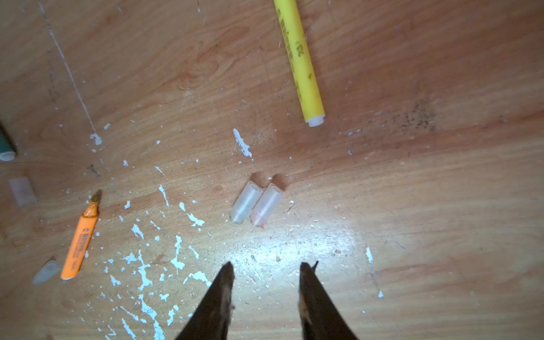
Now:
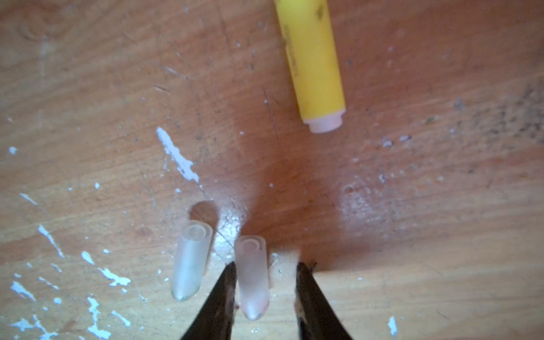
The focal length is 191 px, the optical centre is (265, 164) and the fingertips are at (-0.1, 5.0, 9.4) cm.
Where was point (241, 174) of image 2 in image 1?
[274, 152]
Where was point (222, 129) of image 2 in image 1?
[266, 128]
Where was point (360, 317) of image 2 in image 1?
[347, 248]
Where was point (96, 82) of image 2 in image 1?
[207, 107]
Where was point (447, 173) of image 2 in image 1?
[384, 148]
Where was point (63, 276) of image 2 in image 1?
[165, 220]
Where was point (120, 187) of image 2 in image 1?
[209, 161]
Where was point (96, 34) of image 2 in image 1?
[211, 87]
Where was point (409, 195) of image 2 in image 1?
[366, 162]
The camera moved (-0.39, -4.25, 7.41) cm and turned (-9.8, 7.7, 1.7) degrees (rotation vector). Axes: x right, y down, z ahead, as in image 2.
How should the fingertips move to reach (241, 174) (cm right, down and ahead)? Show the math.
In image 1: (274, 152)
Lens distortion: small
Without the rotation = (274, 152) rotated by (9.8, -7.7, -1.7) degrees = (247, 119)
Parallax in y = 119 - 174 = -55 px
Pixels from centre = 119 - 164 = -45 px
Depth = (focal length * move down - pixels from centre * move ahead) / parallax = (191 * (-4.25) - (-45) * 7.41) / (-55) = (-811.75 - (-333.45)) / (-55) = -478.3 / (-55) = 8.7 cm
Right of the camera = (x - centre x) * depth / focal length = (241 - 265) * 8.7 / 191 = -1.1 cm
Down from the camera = (y - centre y) * depth / focal length = (174 - 164) * 8.7 / 191 = 0.5 cm
Offset = (right, down, depth) - fingertips = (-1.1, 0.5, 8.7) - (-0.1, 5.0, 9.4) = (-1.0, -4.5, -0.7) cm
Between the fingers? no
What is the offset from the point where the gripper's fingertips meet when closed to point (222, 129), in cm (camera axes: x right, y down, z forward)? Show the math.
In image 1: (266, 128)
Lens distortion: small
Without the rotation = (266, 128) rotated by (9.8, -7.7, -1.7) degrees = (238, 93)
Parallax in y = 93 - 129 = -36 px
Pixels from centre = 93 - 164 = -71 px
Depth = (focal length * move down - pixels from centre * move ahead) / parallax = (191 * (-4.25) - (-71) * 7.41) / (-36) = (-811.75 - (-526.11)) / (-36) = -285.64 / (-36) = 7.9 cm
Right of the camera = (x - centre x) * depth / focal length = (222 - 265) * 7.9 / 191 = -1.8 cm
Down from the camera = (y - centre y) * depth / focal length = (129 - 164) * 7.9 / 191 = -1.4 cm
Offset = (right, down, depth) - fingertips = (-1.8, -1.4, 7.9) - (-0.1, 5.0, 9.4) = (-1.7, -6.4, -1.5) cm
Between the fingers? no
